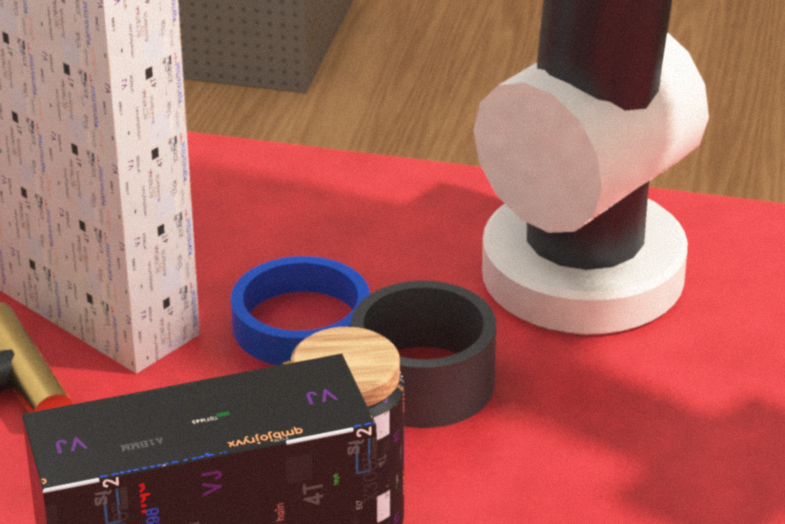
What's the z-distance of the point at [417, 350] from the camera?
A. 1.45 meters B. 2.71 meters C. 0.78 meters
A
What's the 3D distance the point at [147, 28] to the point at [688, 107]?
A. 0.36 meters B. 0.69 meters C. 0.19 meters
A
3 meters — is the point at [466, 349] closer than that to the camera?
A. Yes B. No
A
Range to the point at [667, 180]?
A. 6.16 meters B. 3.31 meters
B
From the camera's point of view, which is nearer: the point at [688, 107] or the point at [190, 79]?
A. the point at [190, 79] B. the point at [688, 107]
B
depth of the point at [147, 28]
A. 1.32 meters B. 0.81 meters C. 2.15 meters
A
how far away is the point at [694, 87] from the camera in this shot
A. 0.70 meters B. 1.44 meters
B
